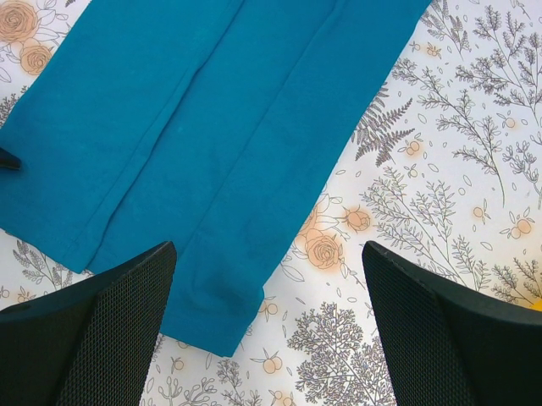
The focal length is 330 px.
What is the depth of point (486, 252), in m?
0.28
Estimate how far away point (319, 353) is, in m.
0.26
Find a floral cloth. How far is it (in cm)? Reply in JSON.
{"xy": [434, 179], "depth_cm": 28.6}
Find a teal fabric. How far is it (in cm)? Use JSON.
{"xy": [183, 122], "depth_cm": 27.8}
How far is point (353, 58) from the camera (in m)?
0.29
